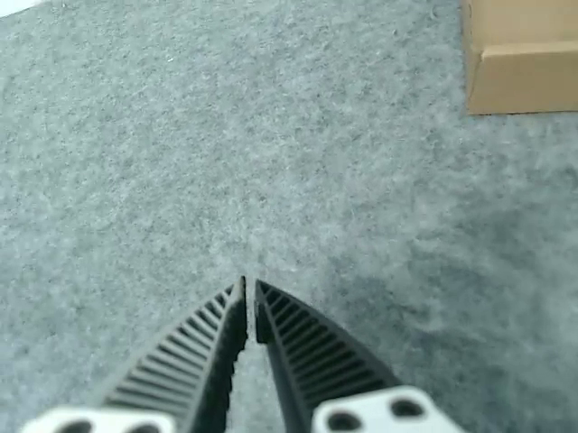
**Is the box at (524, 54) nearer than 80 millimeters to the camera or not? Yes or no?**
no

**What's the camera's distance to point (445, 400)? In mm, please.**
about 154 millimeters

**please estimate depth for point (125, 405)
In mm, please.**
about 74 millimeters

**Is point (215, 73) at less than 200 millimeters from the camera? Yes or no?**
no

**The box at (524, 54) to point (54, 380), how far? In mm, please.**
about 261 millimeters

**At what distance from the camera does point (263, 419) appear? In mm, please.**
about 170 millimeters

**Find the depth of point (485, 170). In mm, please.**
about 188 millimeters

